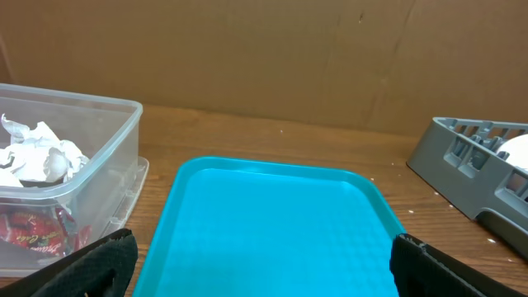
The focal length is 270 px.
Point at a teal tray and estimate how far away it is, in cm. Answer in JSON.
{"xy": [279, 230], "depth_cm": 32.6}
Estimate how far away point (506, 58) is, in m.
0.609
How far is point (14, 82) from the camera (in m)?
0.541
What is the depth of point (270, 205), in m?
0.363
